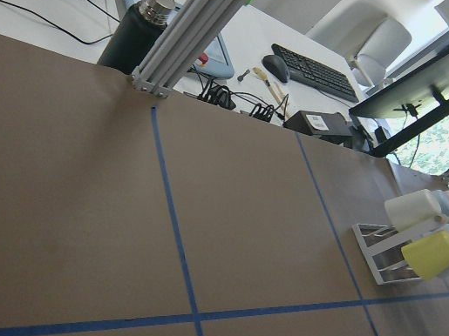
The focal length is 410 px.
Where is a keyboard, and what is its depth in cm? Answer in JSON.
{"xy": [307, 70], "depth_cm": 126.1}
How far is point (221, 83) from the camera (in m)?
1.01
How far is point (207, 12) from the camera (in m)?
0.56
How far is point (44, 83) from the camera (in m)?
0.57
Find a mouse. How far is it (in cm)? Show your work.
Position in the image: (272, 62)
Edge pixels: (265, 56), (289, 76)
Size in the image = √((289 - 265)² + (76 - 56)²) = 31 px
Real size ≈ 9.1 cm
Distance = focal length · real size / size in the image = 410 · 9.1 / 31 = 120.4 cm
